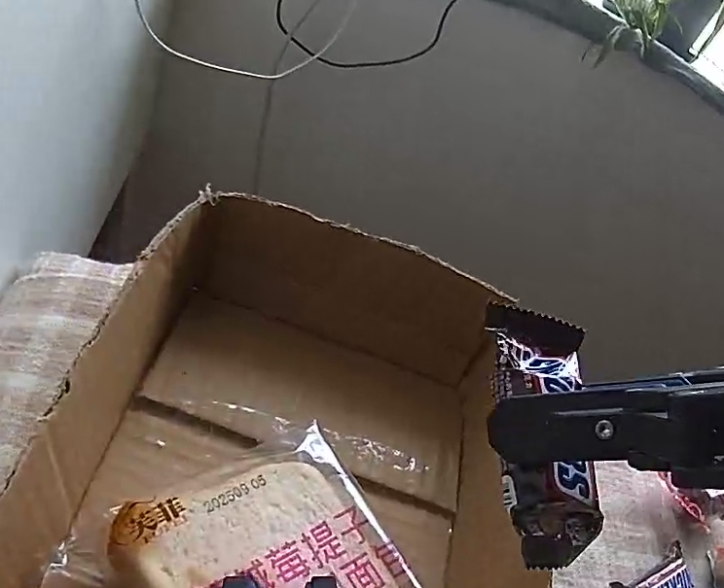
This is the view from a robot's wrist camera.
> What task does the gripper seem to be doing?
It seems to be moving a wrapped snack bar into or out of the cardboard box.
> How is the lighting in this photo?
It looks like daylight, with bright glare on the plastic wrappers and a dimmer wall behind.
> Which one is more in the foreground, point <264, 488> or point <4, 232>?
point <264, 488>
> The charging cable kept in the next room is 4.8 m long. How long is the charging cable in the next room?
The charging cable is 4.8 m long.
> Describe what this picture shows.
A black gripper holds a dark-wrapped snack bar beside an open cardboard box that has a packaged slice of bread in it, with a pale wall and some loose cables behind.
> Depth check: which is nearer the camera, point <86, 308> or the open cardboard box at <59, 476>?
open cardboard box at <59, 476>
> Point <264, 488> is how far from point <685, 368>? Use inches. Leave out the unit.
37.2
